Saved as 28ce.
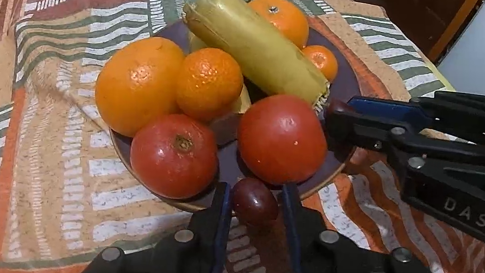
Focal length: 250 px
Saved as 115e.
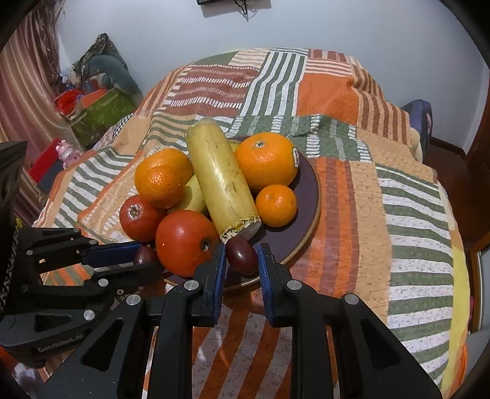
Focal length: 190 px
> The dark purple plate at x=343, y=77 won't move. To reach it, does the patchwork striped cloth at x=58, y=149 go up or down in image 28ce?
Up
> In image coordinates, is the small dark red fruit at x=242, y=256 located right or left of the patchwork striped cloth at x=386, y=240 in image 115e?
Left
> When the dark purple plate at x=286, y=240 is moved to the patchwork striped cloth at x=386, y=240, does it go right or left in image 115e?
Right
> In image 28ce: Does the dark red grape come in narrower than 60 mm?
Yes
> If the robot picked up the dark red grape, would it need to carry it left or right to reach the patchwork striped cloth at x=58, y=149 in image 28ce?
Left
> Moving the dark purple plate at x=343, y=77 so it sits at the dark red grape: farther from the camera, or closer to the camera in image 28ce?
Closer
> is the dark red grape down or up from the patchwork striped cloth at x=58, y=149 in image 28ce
Down
